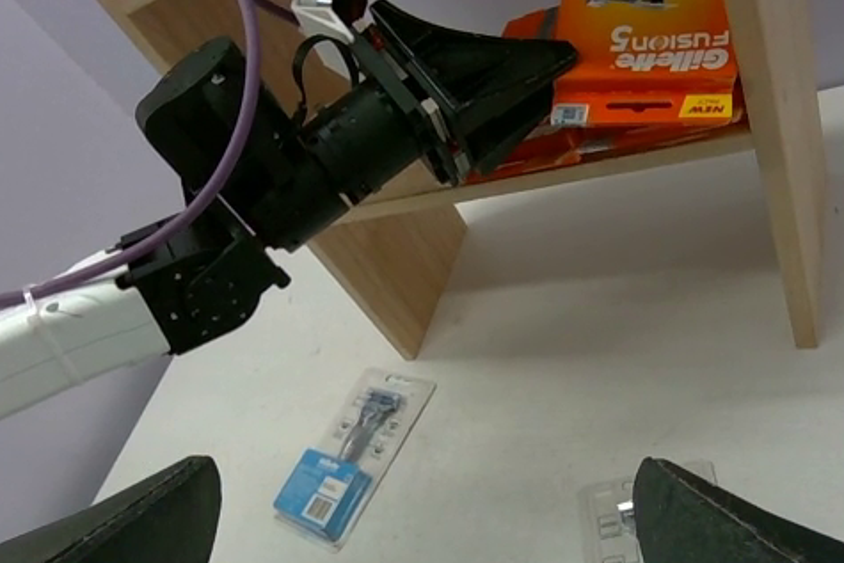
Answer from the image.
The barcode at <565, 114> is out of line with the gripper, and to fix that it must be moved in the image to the left.
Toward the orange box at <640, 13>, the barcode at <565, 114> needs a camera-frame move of 4 centimeters right, 5 centimeters up and 1 centimeter back.
